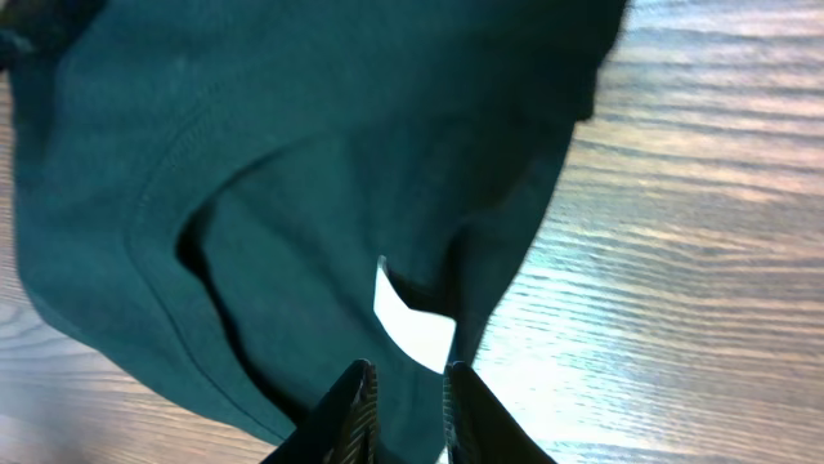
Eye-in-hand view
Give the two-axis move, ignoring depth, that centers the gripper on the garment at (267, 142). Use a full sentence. To line the gripper up with the garment at (267, 142), it should move 0.061 m left and 0.031 m up.
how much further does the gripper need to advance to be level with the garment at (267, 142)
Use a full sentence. The garment at (267, 142) lies ahead of the gripper tips, along the gripper axis, by 0.105 m.
